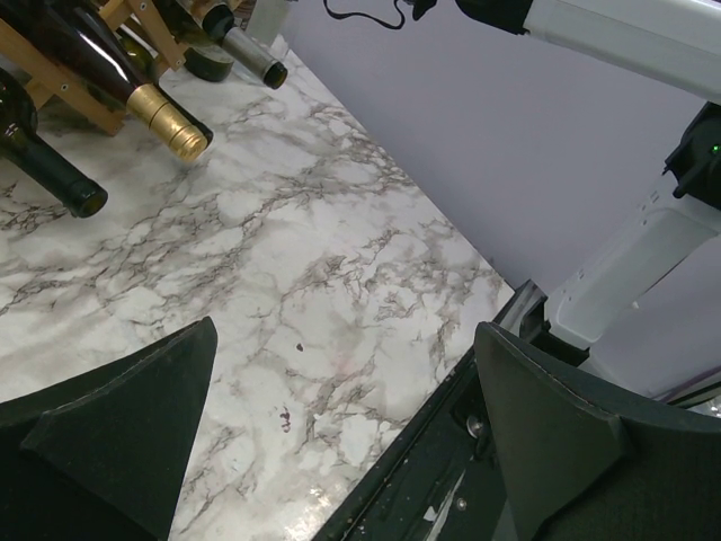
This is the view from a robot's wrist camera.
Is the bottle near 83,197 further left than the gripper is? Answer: yes
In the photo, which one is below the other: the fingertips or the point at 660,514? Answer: the point at 660,514
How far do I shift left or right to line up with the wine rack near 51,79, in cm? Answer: left by 26.0cm
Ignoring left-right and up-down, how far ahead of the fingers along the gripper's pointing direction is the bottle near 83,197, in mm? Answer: 182mm
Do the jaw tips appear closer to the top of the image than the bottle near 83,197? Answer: no
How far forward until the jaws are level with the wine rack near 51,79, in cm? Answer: 28.6cm
